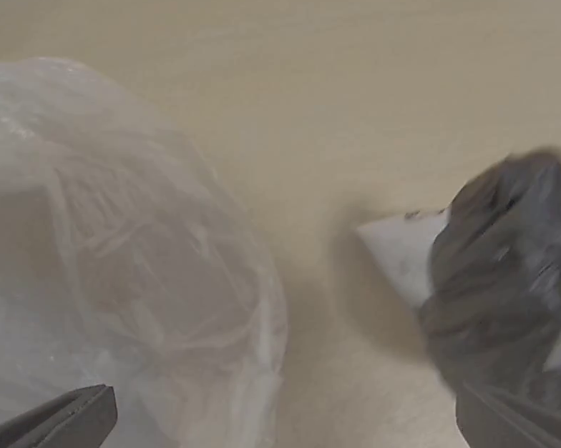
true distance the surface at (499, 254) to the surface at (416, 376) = 15.5 centimeters
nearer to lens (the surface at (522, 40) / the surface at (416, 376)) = The surface at (416, 376)
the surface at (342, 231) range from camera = 25.7 centimeters
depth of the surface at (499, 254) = 9.6 centimeters
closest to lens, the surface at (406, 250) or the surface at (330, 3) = The surface at (406, 250)
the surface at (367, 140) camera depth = 27.8 centimeters
